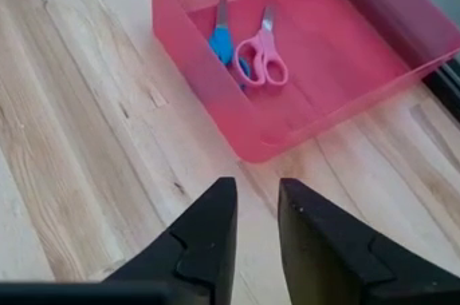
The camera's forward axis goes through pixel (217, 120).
Q: What would the coordinates of the pink-handled scissors be in the camera's reference frame (x right, y down, z forward), in cm?
A: 4.8, -4.7, 41.2
